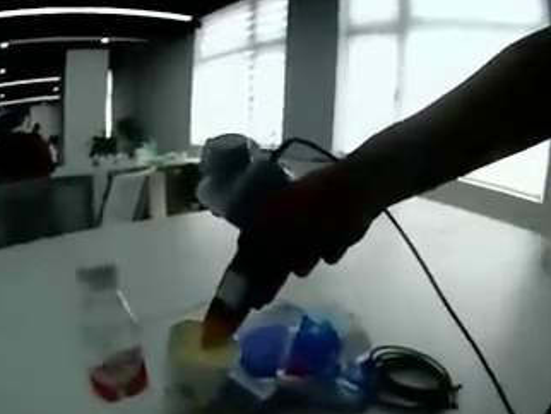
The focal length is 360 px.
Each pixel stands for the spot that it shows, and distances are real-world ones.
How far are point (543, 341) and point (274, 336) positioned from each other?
41.7cm

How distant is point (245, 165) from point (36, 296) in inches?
20.23

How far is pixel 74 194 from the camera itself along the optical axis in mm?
1092

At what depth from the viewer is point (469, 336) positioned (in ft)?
1.453

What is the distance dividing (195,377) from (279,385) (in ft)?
0.332

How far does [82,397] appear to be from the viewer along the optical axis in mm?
320

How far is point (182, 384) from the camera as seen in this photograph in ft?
0.978

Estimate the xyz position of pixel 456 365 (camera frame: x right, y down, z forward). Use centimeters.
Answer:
(22.8, 18.9, 38.0)

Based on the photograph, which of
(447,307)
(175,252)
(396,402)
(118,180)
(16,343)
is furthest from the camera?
(118,180)

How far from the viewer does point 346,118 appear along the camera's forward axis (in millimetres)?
2868

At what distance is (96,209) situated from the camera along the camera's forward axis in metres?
1.099

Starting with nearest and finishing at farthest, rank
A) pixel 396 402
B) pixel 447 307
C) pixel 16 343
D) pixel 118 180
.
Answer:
pixel 396 402 < pixel 16 343 < pixel 447 307 < pixel 118 180

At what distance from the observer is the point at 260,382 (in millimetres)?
352

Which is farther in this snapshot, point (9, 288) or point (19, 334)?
point (9, 288)

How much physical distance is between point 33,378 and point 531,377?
2.093ft

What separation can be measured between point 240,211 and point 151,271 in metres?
0.434

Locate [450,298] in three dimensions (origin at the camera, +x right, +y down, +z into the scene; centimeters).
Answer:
(30.2, 14.7, 55.5)

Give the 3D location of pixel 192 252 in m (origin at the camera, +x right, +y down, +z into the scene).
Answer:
(-0.174, 0.092, 0.740)

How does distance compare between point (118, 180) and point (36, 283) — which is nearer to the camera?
point (36, 283)

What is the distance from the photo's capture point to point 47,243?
0.825 metres

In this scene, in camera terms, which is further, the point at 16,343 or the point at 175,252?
the point at 175,252

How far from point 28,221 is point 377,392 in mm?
1281

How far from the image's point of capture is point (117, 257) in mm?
724
